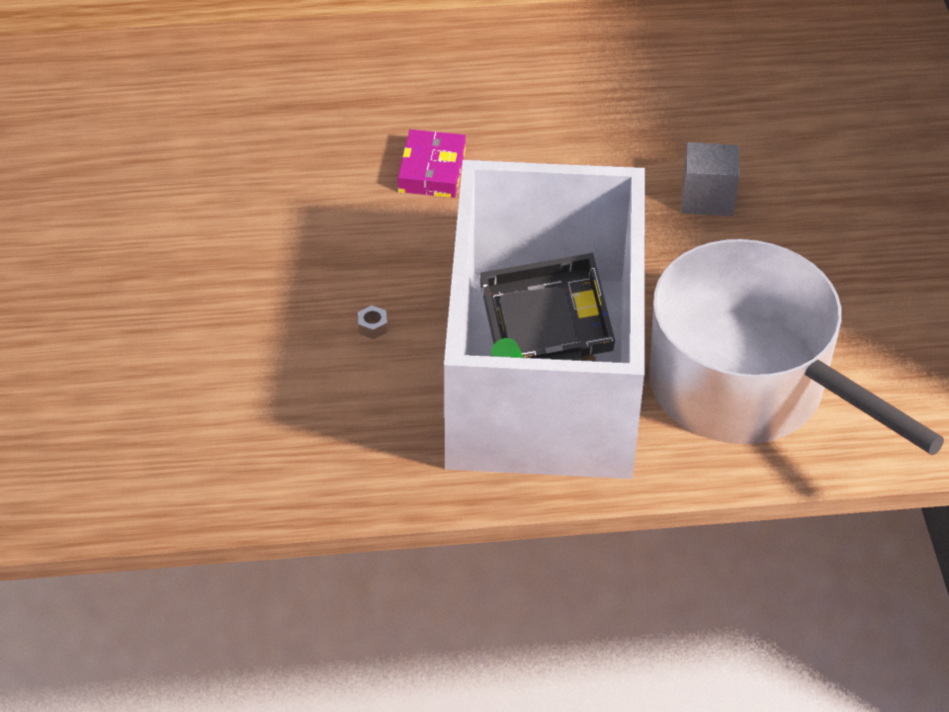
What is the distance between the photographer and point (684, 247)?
90.56 inches

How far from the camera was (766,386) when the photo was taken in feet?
6.658

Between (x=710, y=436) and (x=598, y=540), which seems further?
(x=598, y=540)

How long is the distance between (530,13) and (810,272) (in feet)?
2.138

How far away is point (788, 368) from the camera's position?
7.124 feet

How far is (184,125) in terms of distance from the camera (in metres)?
2.436

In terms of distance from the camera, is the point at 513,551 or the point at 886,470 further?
the point at 513,551

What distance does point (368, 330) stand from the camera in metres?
2.194

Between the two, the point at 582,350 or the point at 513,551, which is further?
the point at 513,551

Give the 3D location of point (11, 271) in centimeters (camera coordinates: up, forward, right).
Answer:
(9.8, 226.8, -53.9)

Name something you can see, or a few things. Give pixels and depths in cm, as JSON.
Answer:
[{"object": "box", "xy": [431, 163], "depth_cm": 235.6}, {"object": "pot", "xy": [753, 333], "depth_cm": 220.5}]

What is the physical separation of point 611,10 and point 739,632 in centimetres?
88.0

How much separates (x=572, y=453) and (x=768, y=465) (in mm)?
216

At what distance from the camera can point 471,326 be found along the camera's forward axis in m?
2.211

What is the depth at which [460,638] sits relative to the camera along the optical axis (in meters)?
2.724

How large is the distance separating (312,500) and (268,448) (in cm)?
8.7

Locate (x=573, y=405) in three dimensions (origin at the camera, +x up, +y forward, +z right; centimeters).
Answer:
(-5.1, 198.8, 10.1)

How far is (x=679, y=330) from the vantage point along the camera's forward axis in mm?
2208
